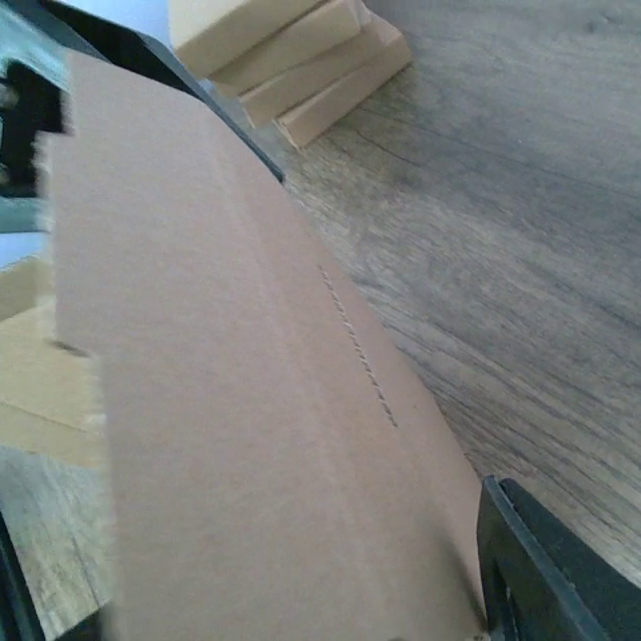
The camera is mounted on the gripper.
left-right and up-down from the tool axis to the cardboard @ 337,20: Left: 3.6 cm, then up: 11.3 cm.
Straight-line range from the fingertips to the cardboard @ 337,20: 41.2 cm.
